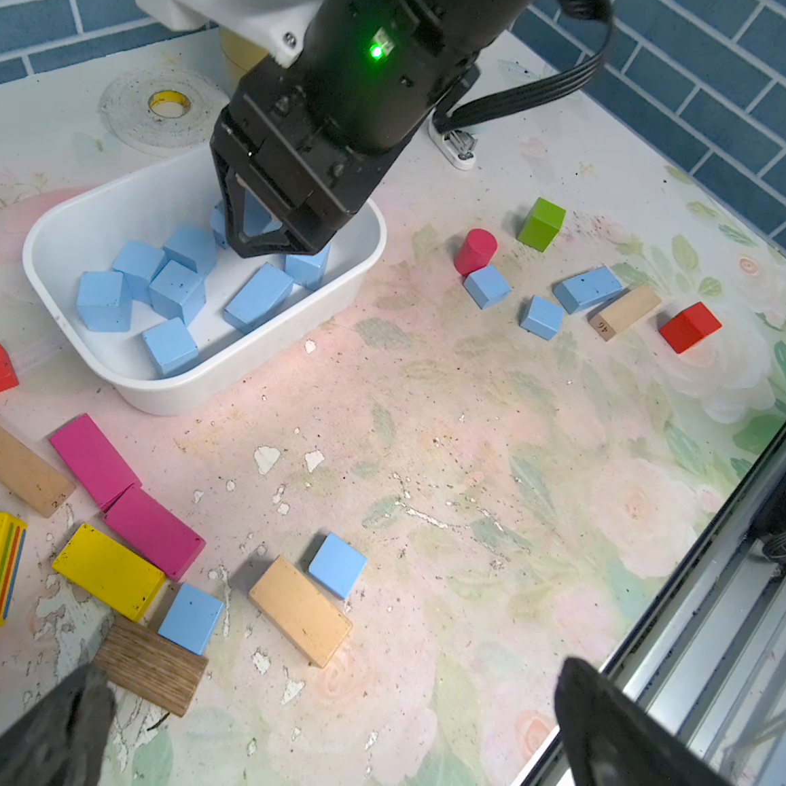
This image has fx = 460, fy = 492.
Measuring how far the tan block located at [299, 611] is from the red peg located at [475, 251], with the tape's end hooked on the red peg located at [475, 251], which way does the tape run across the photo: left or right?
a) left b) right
a) left
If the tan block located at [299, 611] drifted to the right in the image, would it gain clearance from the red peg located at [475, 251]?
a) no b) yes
a) no
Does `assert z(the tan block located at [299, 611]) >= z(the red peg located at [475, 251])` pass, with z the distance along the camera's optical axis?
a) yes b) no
b) no
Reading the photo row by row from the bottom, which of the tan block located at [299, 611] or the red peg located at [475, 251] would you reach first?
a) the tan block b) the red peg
a) the tan block
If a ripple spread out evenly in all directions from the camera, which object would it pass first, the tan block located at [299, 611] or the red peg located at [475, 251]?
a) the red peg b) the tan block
b) the tan block
